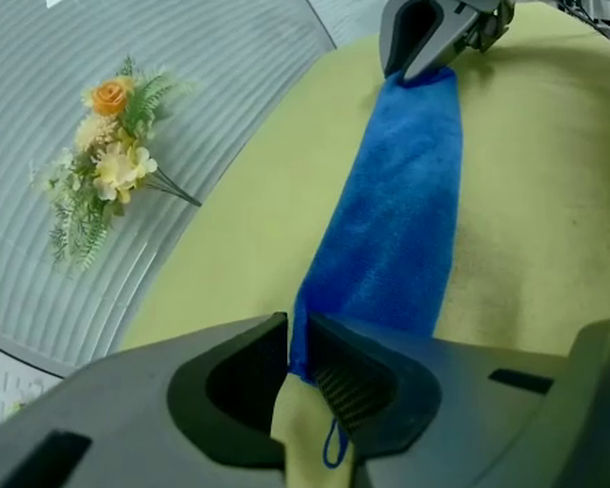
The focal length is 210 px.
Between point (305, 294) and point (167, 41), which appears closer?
point (305, 294)

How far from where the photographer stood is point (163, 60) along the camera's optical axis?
0.22 metres

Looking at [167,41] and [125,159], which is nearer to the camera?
[125,159]

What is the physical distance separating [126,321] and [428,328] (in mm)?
402

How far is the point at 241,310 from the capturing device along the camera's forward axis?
0.533 ft

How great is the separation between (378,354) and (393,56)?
0.25 m

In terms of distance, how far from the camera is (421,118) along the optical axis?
0.14 meters

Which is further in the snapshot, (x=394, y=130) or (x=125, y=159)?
(x=125, y=159)

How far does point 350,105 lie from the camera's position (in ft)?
0.74

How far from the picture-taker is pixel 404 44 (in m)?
0.14

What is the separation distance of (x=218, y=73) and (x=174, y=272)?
14.87 inches

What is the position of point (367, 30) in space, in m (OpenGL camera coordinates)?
(0.325, 1.017, -0.666)

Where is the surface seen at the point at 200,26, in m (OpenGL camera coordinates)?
(-0.203, 0.414, -0.237)

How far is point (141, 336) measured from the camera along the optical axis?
0.23 metres

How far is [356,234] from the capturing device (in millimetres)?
139

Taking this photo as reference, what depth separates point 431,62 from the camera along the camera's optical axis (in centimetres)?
12.9

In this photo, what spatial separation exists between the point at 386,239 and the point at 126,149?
0.29 meters
